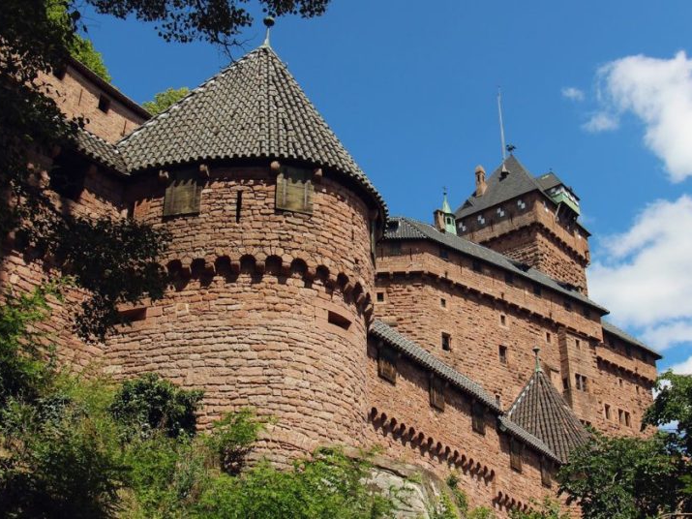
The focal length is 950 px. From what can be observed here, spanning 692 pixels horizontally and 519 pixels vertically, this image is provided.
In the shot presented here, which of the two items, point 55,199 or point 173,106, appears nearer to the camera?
point 55,199

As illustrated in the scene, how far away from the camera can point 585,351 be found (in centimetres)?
4420

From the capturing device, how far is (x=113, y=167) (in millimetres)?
16703

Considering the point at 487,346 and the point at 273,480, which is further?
the point at 487,346

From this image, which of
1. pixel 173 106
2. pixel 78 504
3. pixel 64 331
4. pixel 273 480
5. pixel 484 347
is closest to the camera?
pixel 78 504

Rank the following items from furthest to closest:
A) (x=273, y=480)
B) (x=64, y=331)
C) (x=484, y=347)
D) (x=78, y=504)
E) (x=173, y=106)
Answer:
(x=484, y=347), (x=173, y=106), (x=64, y=331), (x=273, y=480), (x=78, y=504)

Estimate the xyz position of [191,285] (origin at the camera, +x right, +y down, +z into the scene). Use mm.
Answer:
(-2483, 413, 15537)

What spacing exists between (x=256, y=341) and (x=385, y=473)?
2.89 meters

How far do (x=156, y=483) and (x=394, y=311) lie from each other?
26758 mm

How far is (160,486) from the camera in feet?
40.4

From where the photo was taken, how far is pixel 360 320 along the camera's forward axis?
16.8m

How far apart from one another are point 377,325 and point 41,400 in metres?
9.68

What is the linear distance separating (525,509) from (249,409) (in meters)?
13.3

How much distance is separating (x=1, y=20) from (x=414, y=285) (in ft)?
96.4

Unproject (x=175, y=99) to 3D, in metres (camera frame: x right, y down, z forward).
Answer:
(-5.93, -5.59, 33.75)

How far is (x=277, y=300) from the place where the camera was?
15.3 m

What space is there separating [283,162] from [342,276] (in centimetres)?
218

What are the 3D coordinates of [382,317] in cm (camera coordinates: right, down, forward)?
(149, 233, 3861)

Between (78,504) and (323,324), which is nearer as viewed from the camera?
(78,504)

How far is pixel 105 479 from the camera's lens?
35.9 feet

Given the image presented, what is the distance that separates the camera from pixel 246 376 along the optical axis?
14.6 metres

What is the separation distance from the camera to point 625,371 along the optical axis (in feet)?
156

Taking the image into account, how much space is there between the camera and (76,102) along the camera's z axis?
71.4 feet
